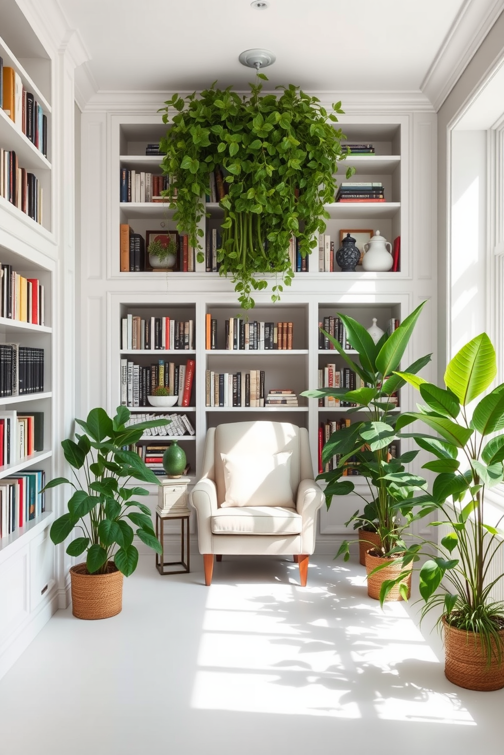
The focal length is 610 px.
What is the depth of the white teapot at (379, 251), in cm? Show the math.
Opposite edges: (377, 230), (377, 271)
Real size ~ 27.3 cm
Size in pixels = 271 - 230 = 41 px
Distance = focal length * real size / size in pixels = 610 * 27.3 / 41 = 406.2 cm
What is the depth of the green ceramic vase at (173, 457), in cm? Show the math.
Opposite edges: (174, 441), (174, 477)
Real size ~ 21.8 cm
Size in pixels = 477 - 441 = 36 px
Distance = focal length * real size / size in pixels = 610 * 21.8 / 36 = 369.4 cm
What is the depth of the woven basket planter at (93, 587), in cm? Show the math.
Opposite edges: (109, 561), (108, 617)
Real size ~ 27.5 cm
Size in pixels = sqrt((109 - 108)**2 + (617 - 561)**2) = 56 px
Distance = focal length * real size / size in pixels = 610 * 27.5 / 56 = 299.6 cm
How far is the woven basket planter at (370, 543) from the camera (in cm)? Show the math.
Opposite edges: (363, 530), (364, 565)
Real size ~ 21.6 cm
Size in pixels = sqrt((364 - 363)**2 + (565 - 530)**2) = 35 px
Distance = focal length * real size / size in pixels = 610 * 21.6 / 35 = 376.5 cm
